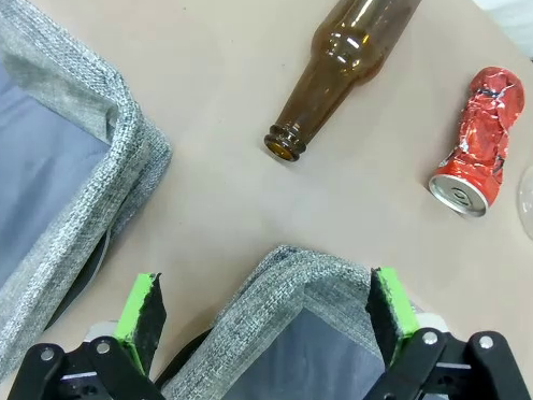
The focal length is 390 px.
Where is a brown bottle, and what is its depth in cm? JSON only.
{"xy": [350, 53], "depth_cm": 25.3}
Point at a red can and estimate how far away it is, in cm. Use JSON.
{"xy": [479, 142], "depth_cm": 27.2}
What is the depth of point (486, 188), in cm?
25.8
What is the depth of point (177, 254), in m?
0.258
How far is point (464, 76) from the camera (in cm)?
31.9
